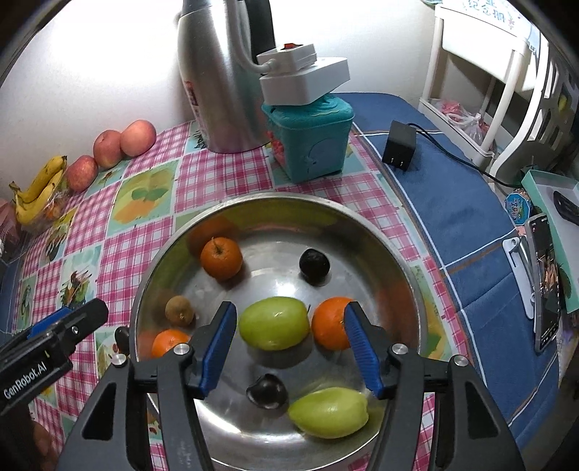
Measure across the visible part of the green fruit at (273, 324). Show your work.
Actual size ≈ 3.9 cm
Endpoints: (269, 297), (278, 351)
Size in pixels = √((278 - 269)² + (351 - 297)²) = 55 px
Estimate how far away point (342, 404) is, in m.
0.115
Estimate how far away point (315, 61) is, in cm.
15.3
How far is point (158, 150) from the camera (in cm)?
32.7
